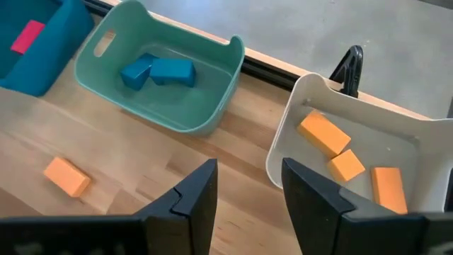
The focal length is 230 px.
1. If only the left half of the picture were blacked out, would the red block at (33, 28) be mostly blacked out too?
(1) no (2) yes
2
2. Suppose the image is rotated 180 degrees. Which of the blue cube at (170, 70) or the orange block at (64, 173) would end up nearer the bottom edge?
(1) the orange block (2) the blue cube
2
